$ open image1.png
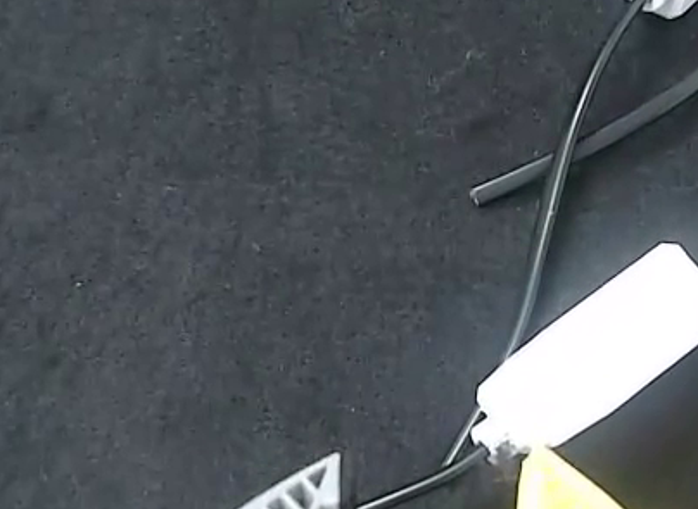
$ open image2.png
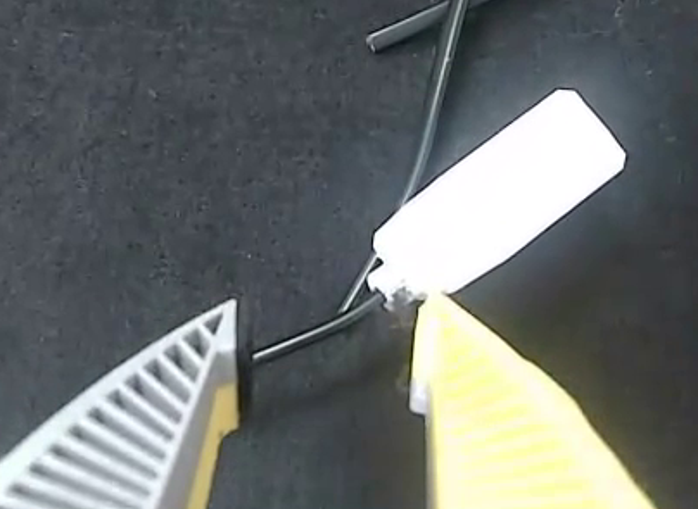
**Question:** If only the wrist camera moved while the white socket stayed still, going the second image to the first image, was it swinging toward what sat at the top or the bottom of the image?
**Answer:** The top.

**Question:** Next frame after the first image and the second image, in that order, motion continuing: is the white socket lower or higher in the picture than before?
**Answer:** Higher.

